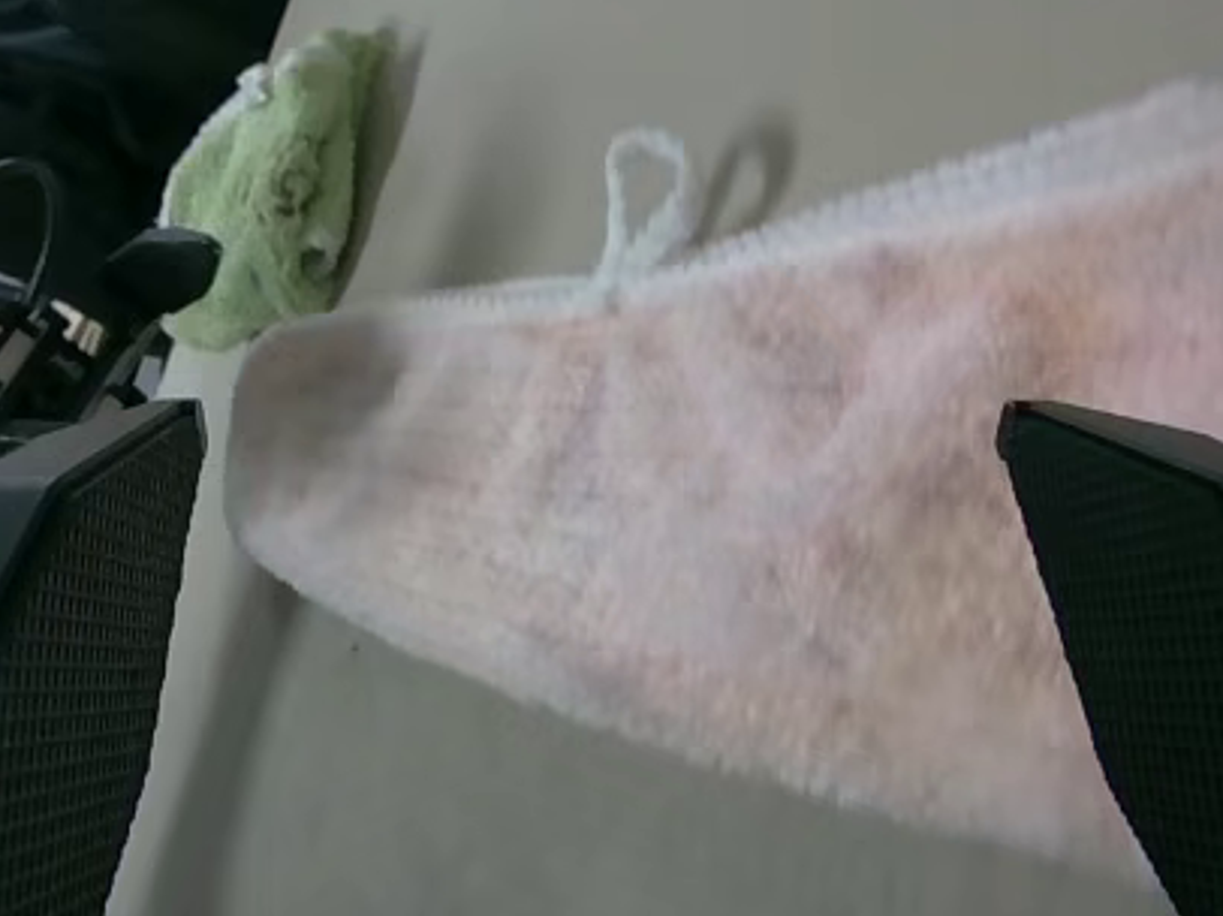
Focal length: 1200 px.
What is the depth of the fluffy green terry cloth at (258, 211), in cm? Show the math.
Real size ≈ 14.1 cm
Edges: (227, 348), (295, 48)
Size in pixels = √((295 − 227)² + (348 − 48)²) = 308 px
Depth = focal length × real size / size in pixels = 1200 × 14.1 / 308 = 54.9 cm
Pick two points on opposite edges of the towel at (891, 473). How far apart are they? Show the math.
Real size ≈ 11.9 cm
Edges: (824, 209), (986, 839)
Size in pixels = √((986 − 824)² + (839 − 209)²) = 650 px
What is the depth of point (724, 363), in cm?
25.3
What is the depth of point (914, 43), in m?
0.242
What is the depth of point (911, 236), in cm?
21.8
